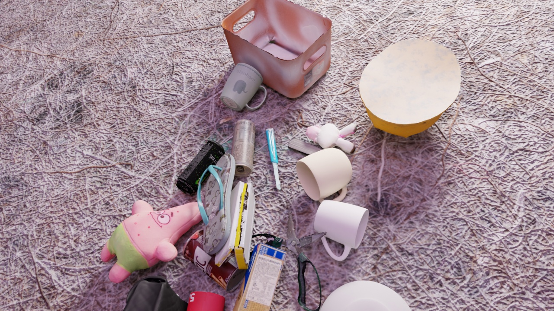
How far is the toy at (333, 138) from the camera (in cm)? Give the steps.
Opposite edges: (306, 131), (354, 131)
Actual span parallel to the image plane: about 11.6 cm
Span in the image = 354 - 306 = 48 px
Focal length: about 400 px
Depth = focal length * actual span / span in the image = 400 * 11.6 / 48 = 96.7 cm
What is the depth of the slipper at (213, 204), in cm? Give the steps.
Opposite edges: (222, 156), (214, 254)
Actual span parallel to the image plane: about 20.4 cm
Span in the image = sqrt((222 - 214)^2 + (254 - 156)^2) = 98 px
Depth = focal length * actual span / span in the image = 400 * 20.4 / 98 = 83.3 cm
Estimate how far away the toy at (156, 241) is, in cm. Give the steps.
Opposite edges: (110, 280), (196, 203)
Actual span parallel to the image plane: about 24.2 cm
Span in the image = sqrt((196 - 110)^2 + (280 - 203)^2) = 115 px
Depth = focal length * actual span / span in the image = 400 * 24.2 / 115 = 84.2 cm
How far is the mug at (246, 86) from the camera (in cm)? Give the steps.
Opposite edges: (239, 62), (239, 111)
Actual span parallel to the image plane: about 12.6 cm
Span in the image = 111 - 62 = 49 px
Depth = focal length * actual span / span in the image = 400 * 12.6 / 49 = 102.9 cm
